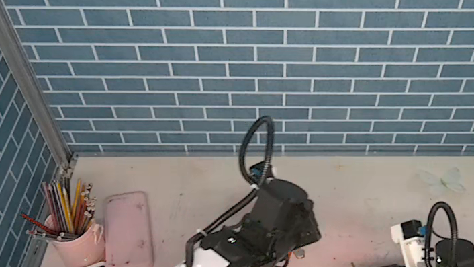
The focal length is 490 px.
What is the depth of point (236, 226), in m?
0.671
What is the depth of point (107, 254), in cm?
102.0
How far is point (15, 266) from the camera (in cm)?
106.7
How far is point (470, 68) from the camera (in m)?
1.087
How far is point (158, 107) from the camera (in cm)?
116.9
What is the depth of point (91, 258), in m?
1.005
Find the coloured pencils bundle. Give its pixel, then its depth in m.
(69, 210), 0.971 m
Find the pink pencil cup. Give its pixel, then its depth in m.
(86, 249), 0.985 m
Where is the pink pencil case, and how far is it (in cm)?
(126, 214), 110.0 cm
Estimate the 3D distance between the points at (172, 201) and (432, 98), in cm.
64.7
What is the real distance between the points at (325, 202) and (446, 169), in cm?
32.5
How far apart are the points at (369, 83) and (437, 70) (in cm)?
15.0
